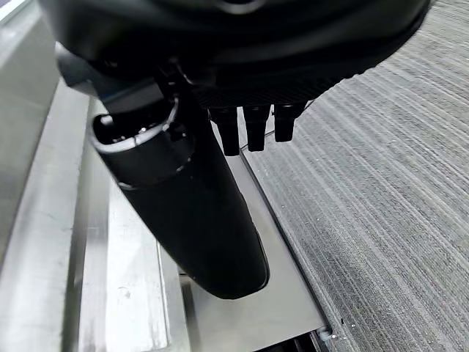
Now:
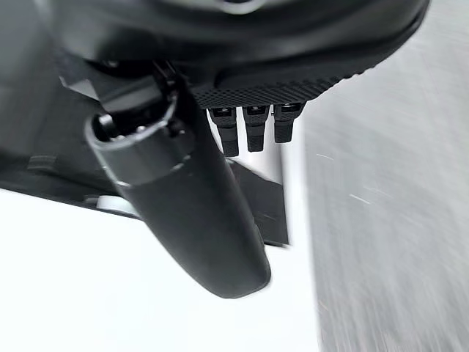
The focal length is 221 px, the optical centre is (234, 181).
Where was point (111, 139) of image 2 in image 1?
on the gripper
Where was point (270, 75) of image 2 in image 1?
on the gripper
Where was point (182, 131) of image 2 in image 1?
on the gripper
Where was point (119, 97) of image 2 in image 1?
on the gripper
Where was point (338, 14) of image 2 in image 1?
on the gripper
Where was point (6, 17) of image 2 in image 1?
out of view
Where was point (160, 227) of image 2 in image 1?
on the gripper
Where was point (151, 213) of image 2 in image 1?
on the gripper
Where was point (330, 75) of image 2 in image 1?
on the gripper
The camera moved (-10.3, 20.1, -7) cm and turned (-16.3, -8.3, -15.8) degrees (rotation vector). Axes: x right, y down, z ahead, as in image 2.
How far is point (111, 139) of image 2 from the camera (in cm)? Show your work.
In image 1: it moves with the camera, so can't triangulate
Estimated depth ≈ 5.5 cm
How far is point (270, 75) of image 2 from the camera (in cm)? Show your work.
In image 1: it moves with the camera, so can't triangulate
Estimated depth ≈ 6.0 cm
